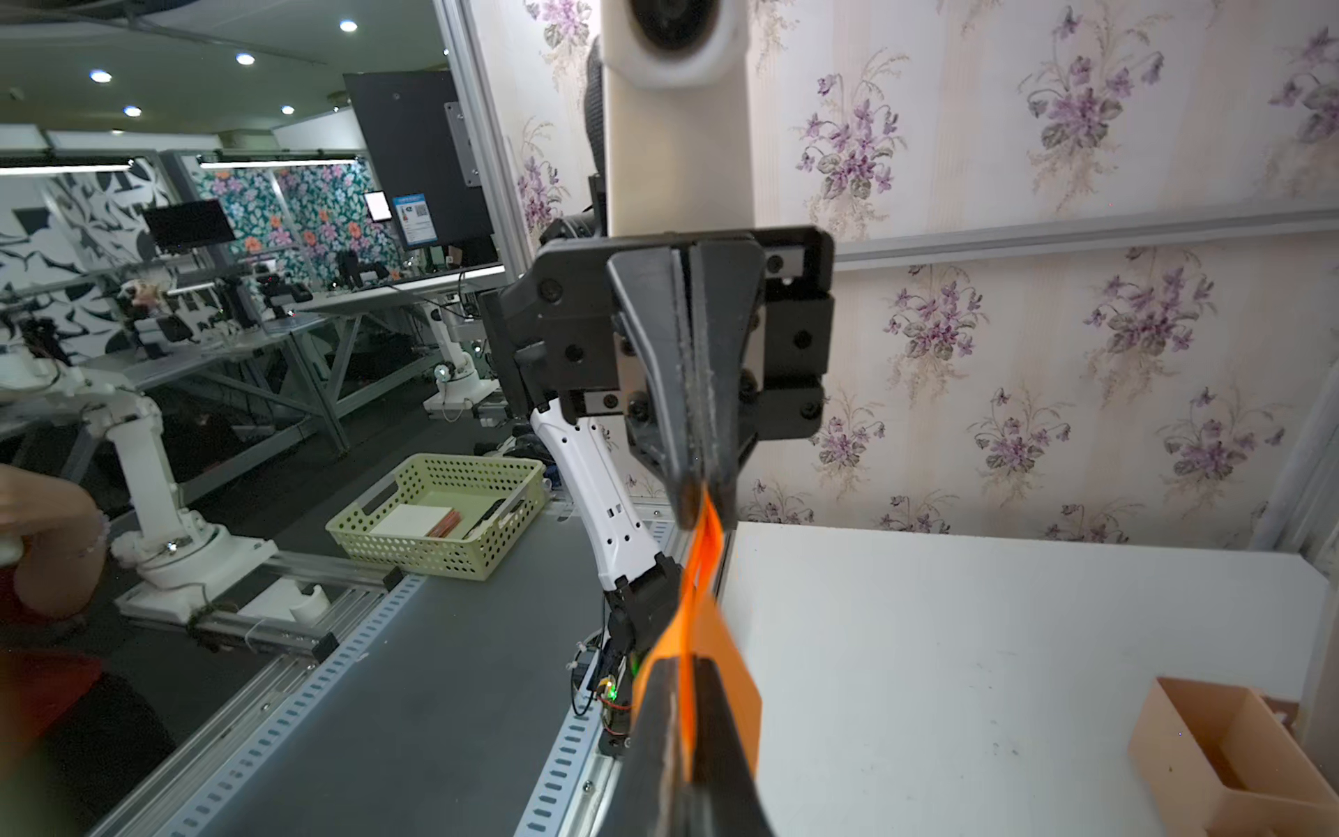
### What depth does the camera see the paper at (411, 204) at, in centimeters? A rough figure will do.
74 cm.

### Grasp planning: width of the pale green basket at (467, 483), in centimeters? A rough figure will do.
32 cm.

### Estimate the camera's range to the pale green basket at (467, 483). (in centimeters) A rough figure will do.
91 cm.

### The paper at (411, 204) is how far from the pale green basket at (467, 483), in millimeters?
466 mm.

